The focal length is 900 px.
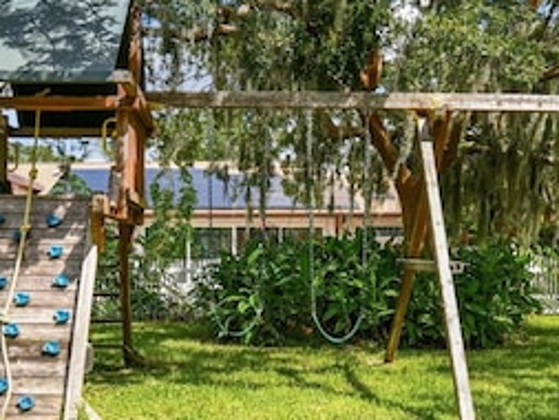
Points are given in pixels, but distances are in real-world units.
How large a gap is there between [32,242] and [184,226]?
673cm

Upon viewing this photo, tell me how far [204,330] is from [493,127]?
424cm

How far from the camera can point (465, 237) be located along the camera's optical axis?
36.9ft

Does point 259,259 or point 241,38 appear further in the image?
point 259,259

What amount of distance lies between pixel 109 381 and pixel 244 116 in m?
3.52

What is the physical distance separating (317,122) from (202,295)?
119 inches

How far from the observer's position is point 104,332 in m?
10.7

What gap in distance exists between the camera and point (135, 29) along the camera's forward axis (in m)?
6.86

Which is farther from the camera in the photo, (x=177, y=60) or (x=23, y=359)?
(x=177, y=60)

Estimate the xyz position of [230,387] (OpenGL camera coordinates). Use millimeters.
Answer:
(-390, -1414, -7125)

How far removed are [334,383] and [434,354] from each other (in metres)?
2.25

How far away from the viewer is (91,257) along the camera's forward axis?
606 cm

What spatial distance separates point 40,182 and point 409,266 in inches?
575

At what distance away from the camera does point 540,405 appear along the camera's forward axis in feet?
21.7

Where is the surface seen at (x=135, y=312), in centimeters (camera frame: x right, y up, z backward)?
(-208, -149, -1289)

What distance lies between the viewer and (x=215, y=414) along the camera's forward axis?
5985 mm

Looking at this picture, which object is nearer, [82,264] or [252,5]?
[82,264]

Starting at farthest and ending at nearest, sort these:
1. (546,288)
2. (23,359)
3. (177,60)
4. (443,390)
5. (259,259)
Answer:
(546,288) → (259,259) → (177,60) → (443,390) → (23,359)

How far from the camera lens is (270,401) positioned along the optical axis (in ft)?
21.6

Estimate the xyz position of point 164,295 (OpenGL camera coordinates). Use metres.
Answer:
(-1.68, -1.24, -13.06)

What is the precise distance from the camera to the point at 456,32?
297 inches

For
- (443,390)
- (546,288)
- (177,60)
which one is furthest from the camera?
(546,288)

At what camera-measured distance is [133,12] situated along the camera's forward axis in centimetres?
687
